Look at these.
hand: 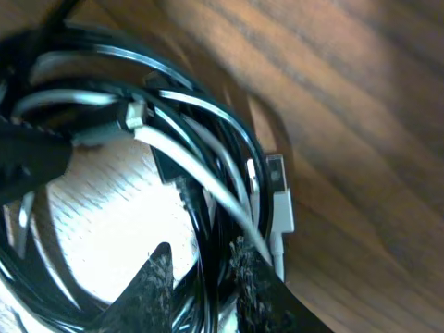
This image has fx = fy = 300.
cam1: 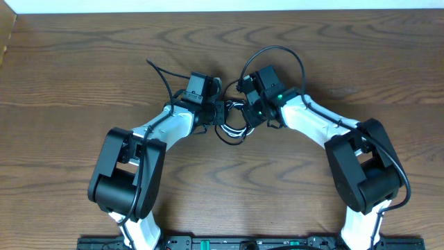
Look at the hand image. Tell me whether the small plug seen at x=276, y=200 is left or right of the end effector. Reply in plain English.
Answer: Right, no doubt.
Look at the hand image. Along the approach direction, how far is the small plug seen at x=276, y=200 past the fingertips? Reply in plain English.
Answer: 1.9 centimeters ahead.
